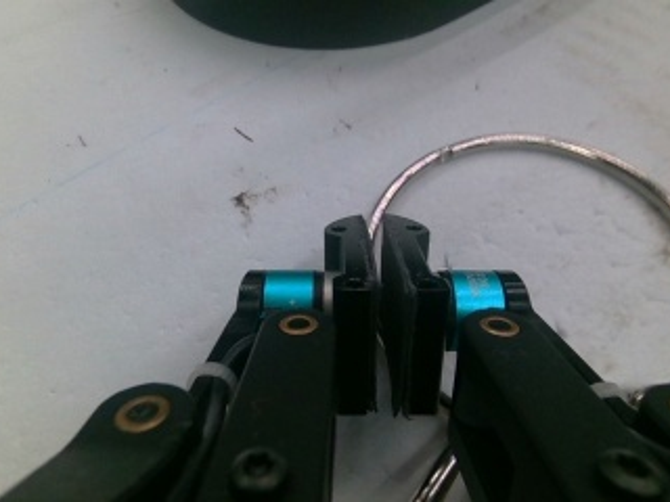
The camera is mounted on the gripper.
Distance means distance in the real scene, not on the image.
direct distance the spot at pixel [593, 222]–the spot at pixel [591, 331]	1.3 inches
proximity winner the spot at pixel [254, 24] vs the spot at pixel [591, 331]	the spot at pixel [591, 331]
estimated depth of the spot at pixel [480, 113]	5.7 inches
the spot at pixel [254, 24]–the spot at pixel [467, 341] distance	5.3 inches
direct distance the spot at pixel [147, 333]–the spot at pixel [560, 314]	4.0 inches
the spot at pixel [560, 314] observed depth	4.4 inches
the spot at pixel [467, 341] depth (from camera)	2.7 inches
